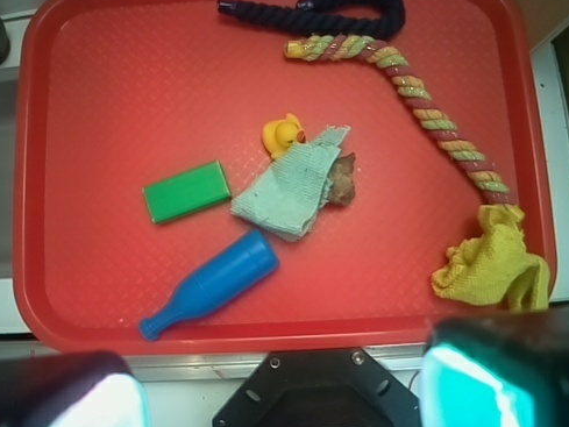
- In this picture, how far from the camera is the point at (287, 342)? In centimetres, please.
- 27.1 cm.
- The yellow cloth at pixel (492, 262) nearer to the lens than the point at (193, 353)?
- Yes.
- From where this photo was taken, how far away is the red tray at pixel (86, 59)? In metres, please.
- 0.315 m.
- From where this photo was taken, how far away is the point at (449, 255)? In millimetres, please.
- 279 mm.
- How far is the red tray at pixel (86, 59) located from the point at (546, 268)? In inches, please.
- 15.0 in.
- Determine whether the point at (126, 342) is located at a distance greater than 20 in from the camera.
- No.
